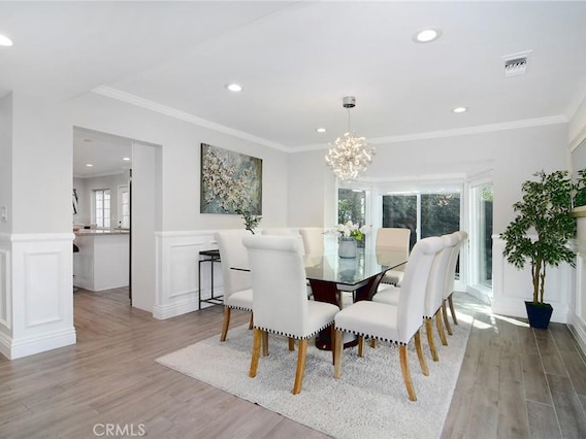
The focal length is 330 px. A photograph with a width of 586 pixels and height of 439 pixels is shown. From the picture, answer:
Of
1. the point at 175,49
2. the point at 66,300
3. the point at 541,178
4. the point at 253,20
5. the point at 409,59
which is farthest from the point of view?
the point at 541,178

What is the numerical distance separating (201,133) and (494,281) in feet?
13.9

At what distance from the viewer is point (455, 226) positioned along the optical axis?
531cm

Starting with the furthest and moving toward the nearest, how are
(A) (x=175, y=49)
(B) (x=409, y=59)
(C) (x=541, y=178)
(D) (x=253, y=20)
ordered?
(C) (x=541, y=178) > (B) (x=409, y=59) > (A) (x=175, y=49) > (D) (x=253, y=20)

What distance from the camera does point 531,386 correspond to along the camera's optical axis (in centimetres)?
228

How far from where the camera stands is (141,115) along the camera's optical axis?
3.65 m

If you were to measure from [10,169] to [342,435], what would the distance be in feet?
10.5

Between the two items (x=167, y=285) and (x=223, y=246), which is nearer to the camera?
(x=223, y=246)

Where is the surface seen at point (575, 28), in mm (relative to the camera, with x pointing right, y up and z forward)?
(1812, 1229, 2064)

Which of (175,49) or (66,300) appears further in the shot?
(66,300)

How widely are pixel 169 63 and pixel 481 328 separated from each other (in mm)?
3999

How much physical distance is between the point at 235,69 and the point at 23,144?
6.19ft

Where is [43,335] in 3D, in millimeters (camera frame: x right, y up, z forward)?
(-2165, -1010, 2931)

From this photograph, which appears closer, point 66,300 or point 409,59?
point 409,59

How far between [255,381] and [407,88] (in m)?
2.86

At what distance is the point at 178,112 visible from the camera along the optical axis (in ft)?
13.0

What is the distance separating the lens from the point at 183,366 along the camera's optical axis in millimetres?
2606

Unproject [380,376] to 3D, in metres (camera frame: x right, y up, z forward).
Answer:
(0.65, -1.16, 2.42)

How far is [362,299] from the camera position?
318 cm

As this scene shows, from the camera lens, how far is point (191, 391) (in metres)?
2.26

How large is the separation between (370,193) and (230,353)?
395cm

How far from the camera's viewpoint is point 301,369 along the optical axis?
7.26 ft

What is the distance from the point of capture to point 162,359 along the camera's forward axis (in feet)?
9.03
